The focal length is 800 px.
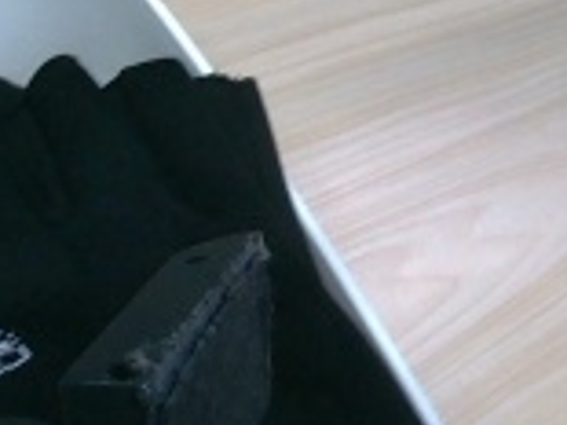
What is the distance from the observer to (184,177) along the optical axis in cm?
18.8

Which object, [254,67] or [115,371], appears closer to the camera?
[115,371]

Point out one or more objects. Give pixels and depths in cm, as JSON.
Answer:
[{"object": "glove", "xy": [16, 239], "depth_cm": 18.5}]

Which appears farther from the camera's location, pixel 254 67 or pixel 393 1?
pixel 393 1

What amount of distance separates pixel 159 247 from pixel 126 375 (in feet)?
0.354

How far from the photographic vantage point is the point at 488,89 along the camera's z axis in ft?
1.152

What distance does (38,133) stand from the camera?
0.667ft

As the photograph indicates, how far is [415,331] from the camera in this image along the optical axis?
281 millimetres

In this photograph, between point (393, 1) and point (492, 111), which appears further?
point (393, 1)

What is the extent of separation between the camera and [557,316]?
0.940 ft

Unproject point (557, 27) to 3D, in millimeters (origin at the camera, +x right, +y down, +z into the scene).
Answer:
(135, -92, 378)

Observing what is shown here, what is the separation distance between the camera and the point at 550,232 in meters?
0.309

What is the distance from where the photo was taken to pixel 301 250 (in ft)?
0.601

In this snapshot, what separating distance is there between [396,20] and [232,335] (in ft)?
1.007

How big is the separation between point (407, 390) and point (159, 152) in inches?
3.12

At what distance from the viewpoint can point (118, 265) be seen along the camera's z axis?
178 mm

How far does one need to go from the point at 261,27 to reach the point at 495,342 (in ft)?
0.576

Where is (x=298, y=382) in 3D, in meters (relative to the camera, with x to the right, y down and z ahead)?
(0.003, 0.034, 0.159)
